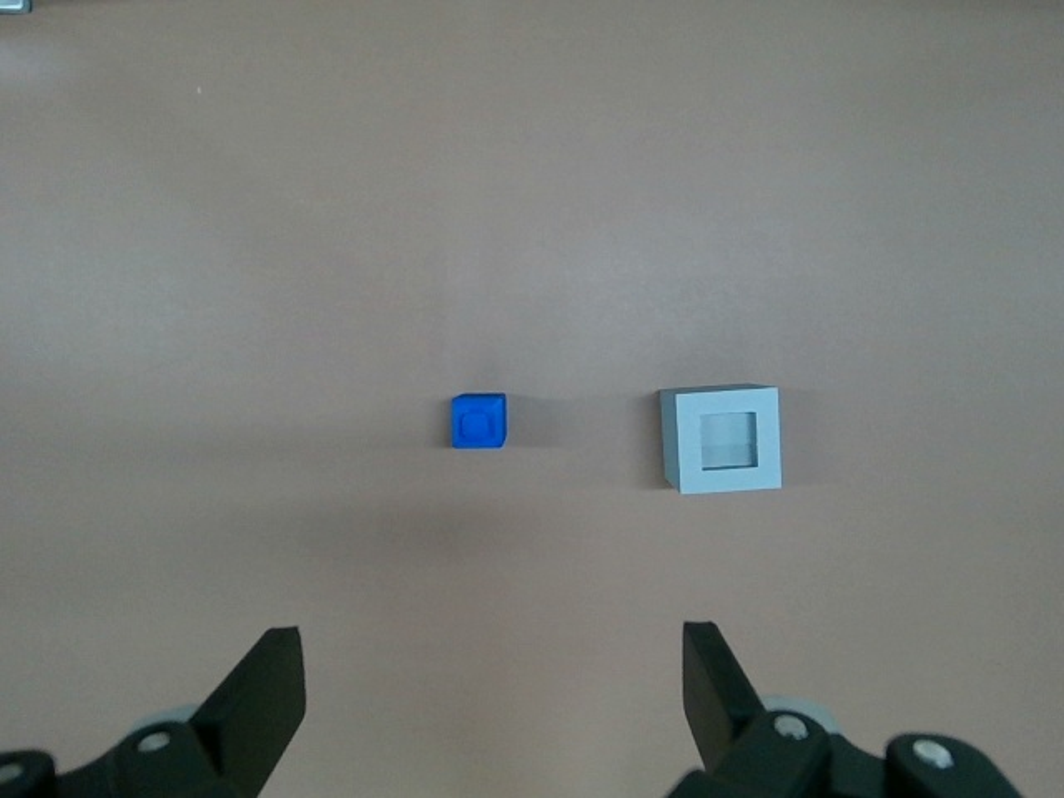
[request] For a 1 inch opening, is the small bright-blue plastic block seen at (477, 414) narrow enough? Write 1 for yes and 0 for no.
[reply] 0
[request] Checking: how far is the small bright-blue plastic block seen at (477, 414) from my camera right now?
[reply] The scene depth at the small bright-blue plastic block seen at (477, 414) is 22.6 inches.
